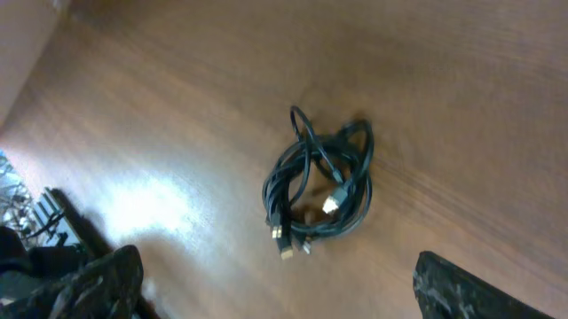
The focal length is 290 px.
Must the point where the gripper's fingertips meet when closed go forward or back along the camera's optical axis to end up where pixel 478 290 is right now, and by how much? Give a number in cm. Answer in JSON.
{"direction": "back", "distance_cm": 2.8}

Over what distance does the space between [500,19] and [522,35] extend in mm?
28

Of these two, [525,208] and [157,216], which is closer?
[525,208]

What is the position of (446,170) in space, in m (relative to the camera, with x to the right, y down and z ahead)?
(0.166, 0.012, 0.288)

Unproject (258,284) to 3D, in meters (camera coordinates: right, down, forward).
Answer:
(-0.028, 0.152, 0.347)

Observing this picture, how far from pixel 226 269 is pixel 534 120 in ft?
1.21

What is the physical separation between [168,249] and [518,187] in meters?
0.43

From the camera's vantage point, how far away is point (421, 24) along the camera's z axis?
0.33 meters

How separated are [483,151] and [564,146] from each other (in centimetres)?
6.0

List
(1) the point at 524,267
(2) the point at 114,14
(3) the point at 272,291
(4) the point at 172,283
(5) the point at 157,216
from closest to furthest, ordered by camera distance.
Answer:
1. (1) the point at 524,267
2. (3) the point at 272,291
3. (4) the point at 172,283
4. (5) the point at 157,216
5. (2) the point at 114,14

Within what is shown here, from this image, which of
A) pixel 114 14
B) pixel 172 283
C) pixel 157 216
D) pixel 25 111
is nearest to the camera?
pixel 172 283

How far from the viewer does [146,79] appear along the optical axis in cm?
52.4

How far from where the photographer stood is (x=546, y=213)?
0.817 feet

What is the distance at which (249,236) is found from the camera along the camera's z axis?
366mm

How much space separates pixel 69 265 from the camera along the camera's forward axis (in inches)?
16.67

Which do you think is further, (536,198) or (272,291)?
(272,291)

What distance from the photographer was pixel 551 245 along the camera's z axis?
24.3 cm

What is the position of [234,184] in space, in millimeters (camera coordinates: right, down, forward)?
(-64, 35, 393)

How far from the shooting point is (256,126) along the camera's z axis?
39.8 cm

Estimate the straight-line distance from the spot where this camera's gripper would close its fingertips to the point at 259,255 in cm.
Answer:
27.5

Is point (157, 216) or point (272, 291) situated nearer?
point (272, 291)

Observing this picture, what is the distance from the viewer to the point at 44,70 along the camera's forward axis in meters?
0.70

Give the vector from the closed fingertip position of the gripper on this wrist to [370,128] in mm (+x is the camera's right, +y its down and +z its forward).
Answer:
(93, -66, 207)

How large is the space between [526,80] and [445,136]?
8.9 cm

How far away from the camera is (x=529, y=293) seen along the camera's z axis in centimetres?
24.2

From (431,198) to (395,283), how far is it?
9.3 cm

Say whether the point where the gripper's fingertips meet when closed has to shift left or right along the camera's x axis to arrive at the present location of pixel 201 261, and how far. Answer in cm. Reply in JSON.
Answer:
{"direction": "left", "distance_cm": 10.7}
